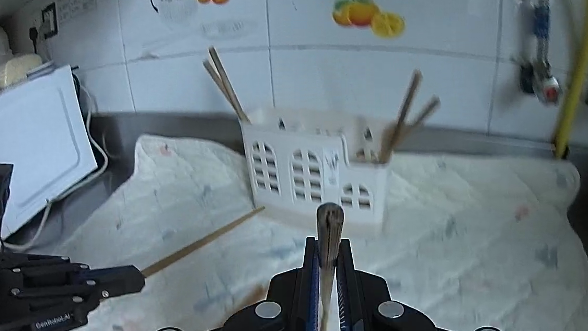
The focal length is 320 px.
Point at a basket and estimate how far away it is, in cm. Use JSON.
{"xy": [304, 157], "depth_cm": 38.2}
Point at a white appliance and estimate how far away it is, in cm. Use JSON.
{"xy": [52, 138], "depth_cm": 46.7}
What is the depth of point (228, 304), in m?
0.316
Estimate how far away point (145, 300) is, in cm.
31.0
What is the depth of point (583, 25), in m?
0.306
